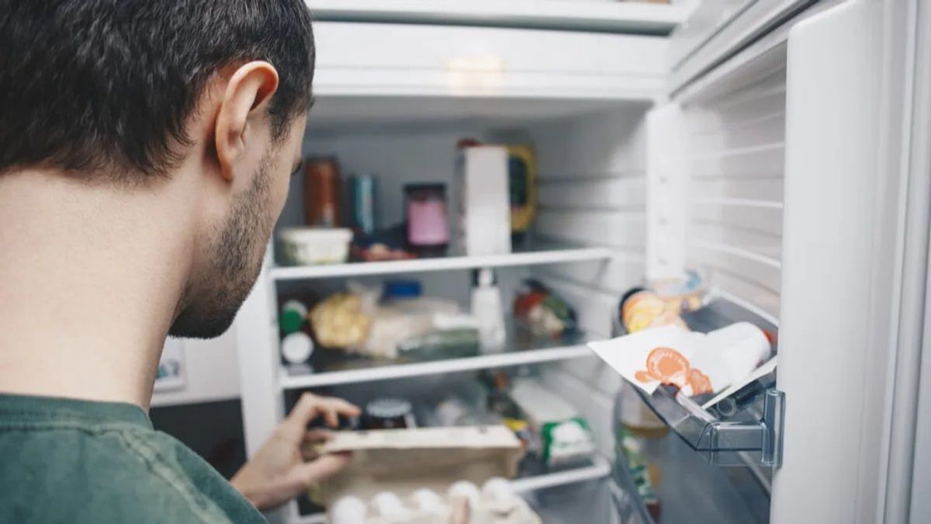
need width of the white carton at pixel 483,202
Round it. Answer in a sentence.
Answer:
The breadth of the white carton at pixel 483,202 is about 0.1 meters.
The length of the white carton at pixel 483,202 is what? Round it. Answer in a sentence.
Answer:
At full length, the white carton at pixel 483,202 measures close to 0.2 meters.
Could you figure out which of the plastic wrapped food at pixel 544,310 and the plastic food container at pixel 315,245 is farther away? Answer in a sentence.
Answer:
Between the plastic wrapped food at pixel 544,310 and the plastic food container at pixel 315,245, the more distant from the lens is the plastic wrapped food.
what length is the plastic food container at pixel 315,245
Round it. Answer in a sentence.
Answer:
The longest side of the plastic food container at pixel 315,245 is approximately 0.1 meters.
